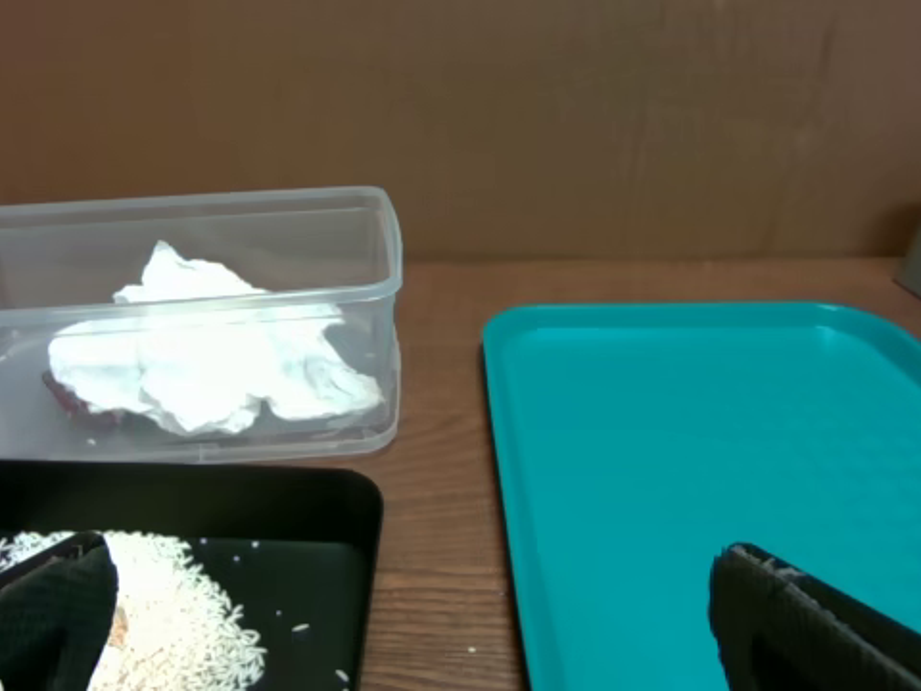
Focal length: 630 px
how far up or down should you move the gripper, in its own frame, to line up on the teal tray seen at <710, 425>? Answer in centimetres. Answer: down by 14.0 cm
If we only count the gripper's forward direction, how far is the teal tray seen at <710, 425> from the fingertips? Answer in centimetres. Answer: 25.6 cm
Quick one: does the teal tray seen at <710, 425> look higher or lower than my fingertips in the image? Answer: higher
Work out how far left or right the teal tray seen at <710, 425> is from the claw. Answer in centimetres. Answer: right by 18.2 cm
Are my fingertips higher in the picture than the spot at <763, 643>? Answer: yes
